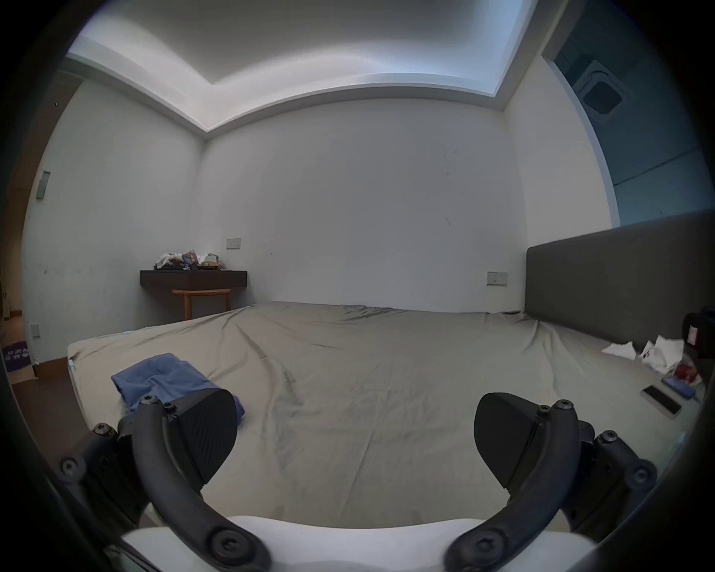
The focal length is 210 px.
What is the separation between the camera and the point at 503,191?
1.300 m

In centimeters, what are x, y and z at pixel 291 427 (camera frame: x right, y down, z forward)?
(-10.3, 21.6, 27.0)

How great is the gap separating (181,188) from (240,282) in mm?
1411

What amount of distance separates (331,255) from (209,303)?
100.9 centimetres

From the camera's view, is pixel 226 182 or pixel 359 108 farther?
pixel 226 182

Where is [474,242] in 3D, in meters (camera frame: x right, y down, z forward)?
(0.845, -0.326, 1.370)

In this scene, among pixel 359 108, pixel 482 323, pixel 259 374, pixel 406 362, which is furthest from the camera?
pixel 359 108

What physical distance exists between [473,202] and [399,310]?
98.8 cm

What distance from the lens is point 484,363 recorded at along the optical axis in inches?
20.34

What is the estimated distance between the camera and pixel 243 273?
165.6 centimetres

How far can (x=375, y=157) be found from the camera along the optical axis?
4.799ft

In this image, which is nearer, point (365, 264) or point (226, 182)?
point (365, 264)

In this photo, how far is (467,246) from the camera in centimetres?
138.1

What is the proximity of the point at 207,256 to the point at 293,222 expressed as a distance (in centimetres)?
81.1

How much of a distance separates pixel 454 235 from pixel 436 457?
1.451 metres

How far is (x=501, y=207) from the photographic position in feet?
4.311

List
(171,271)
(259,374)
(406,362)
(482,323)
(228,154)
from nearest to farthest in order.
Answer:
(259,374), (406,362), (482,323), (171,271), (228,154)

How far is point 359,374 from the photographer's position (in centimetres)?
48.1

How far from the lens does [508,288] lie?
1331 mm

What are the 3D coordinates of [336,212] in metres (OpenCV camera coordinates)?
(-0.160, -0.561, 1.533)

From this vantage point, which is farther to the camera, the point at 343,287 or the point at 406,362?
the point at 343,287

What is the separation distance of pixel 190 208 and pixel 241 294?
1278mm

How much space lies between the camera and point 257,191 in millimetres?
1646
